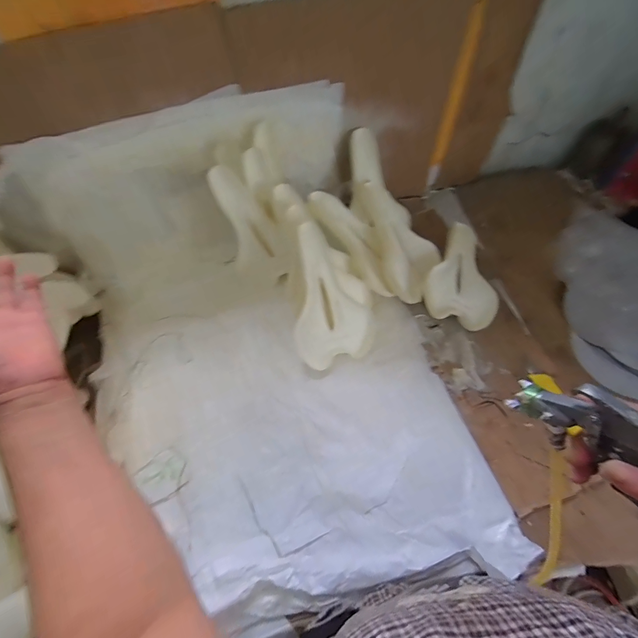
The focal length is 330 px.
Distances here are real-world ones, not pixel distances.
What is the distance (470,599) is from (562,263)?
0.704 metres

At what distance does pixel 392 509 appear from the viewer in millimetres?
541

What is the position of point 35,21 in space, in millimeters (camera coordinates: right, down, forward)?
(-402, -422, 465)

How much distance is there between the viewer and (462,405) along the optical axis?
0.621 metres

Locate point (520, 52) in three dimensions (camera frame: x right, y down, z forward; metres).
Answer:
(0.384, -0.509, 0.626)

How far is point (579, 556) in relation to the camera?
51.8 cm

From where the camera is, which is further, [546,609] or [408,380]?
[408,380]

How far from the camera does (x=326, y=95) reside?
609 mm

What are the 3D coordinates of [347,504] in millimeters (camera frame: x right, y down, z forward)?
(48, 310, 549)

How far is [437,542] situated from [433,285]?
0.450 meters

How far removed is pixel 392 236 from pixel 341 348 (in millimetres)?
261

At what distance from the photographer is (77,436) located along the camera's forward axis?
28.0 cm

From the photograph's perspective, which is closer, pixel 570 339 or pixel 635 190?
pixel 570 339

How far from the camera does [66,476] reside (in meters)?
0.265

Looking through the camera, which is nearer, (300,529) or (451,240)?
(300,529)

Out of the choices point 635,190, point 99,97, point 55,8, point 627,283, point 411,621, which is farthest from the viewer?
point 635,190

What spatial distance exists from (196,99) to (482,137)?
64.3cm

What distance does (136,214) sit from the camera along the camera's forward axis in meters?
0.715

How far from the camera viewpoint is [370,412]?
0.613 m

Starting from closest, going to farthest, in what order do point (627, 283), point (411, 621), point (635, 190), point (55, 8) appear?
point (411, 621) → point (55, 8) → point (627, 283) → point (635, 190)

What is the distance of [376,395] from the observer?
0.625m

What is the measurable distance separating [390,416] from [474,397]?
0.169 m

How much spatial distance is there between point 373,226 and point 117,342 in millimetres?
611
